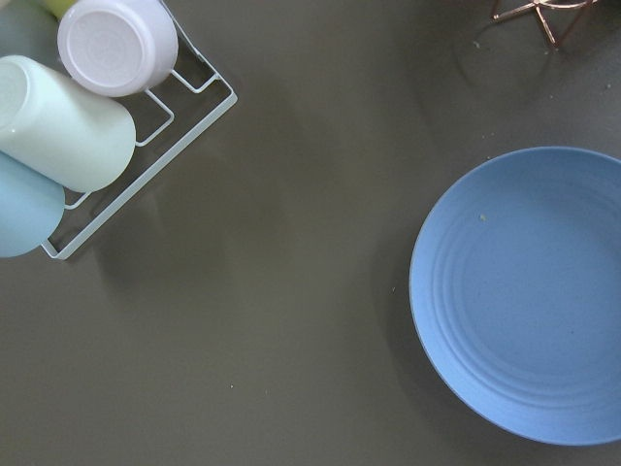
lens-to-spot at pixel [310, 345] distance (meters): 0.39
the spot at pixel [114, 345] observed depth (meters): 0.41
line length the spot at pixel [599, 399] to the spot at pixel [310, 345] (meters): 0.23
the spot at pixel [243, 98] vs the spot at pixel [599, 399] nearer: spot at pixel [599, 399]
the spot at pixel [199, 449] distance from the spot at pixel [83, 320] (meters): 0.16
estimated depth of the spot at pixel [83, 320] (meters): 0.42
